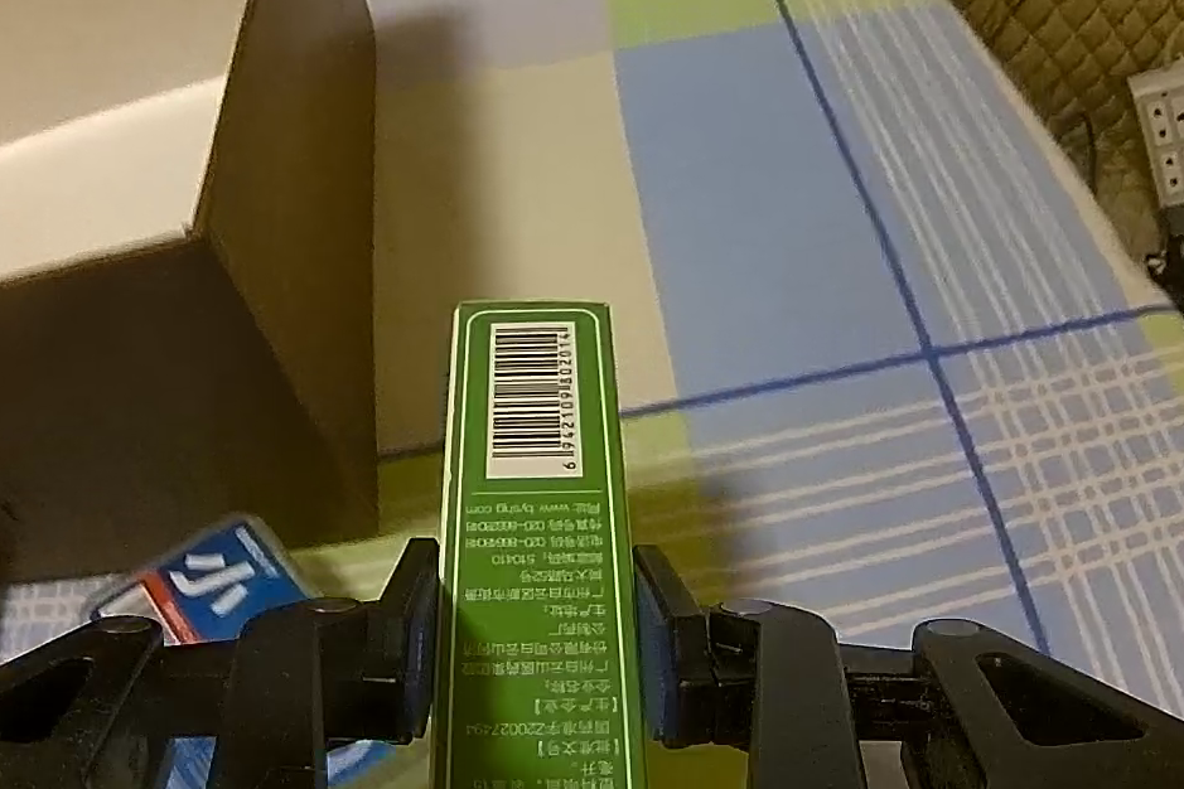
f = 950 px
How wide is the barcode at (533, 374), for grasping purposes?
1.4cm
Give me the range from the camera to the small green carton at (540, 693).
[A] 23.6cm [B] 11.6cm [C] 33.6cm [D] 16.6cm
B
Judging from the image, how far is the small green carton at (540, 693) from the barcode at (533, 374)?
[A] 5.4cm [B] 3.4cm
A
